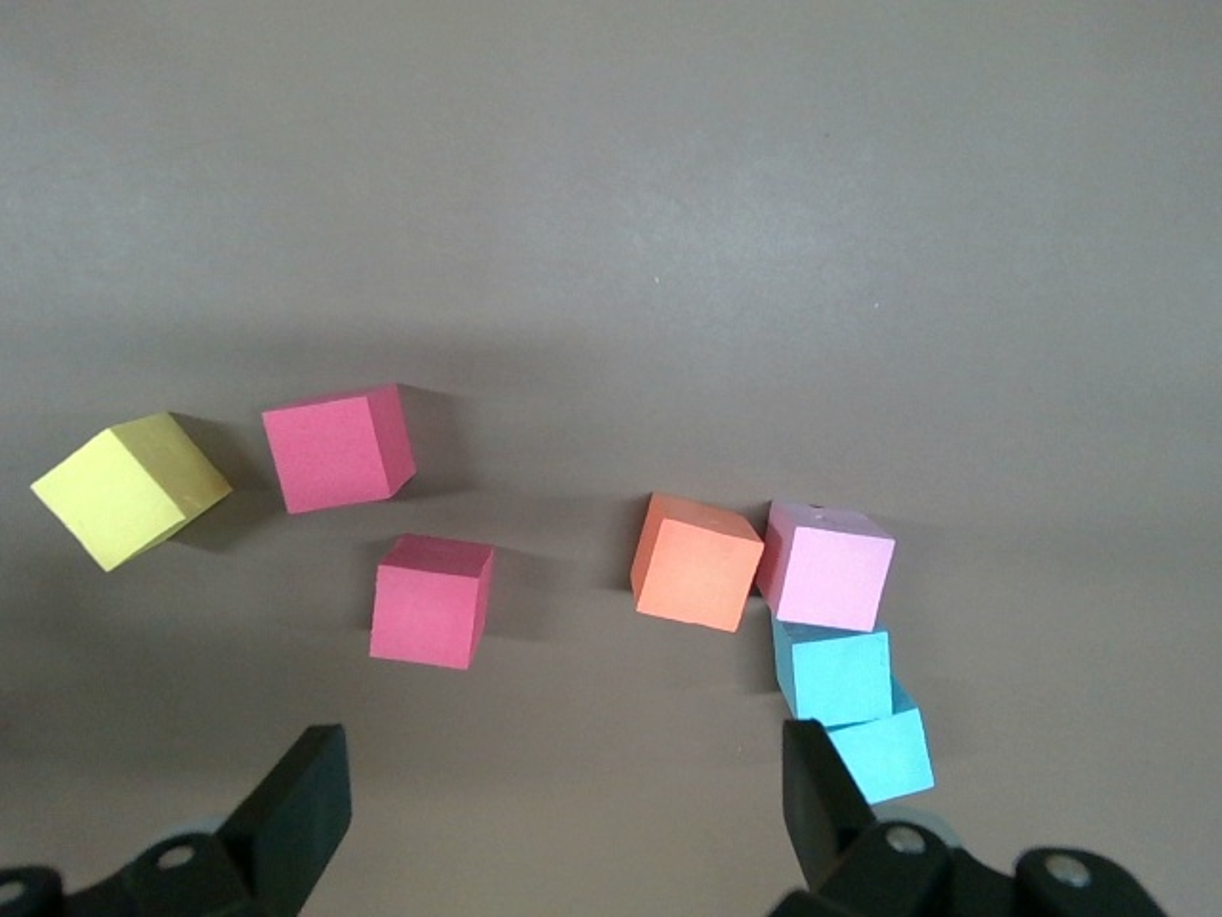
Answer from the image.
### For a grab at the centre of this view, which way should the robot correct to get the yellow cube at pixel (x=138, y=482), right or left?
left

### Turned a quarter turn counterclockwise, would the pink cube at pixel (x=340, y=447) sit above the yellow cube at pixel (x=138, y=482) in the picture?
yes

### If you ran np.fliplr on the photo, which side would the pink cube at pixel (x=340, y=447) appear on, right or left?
right

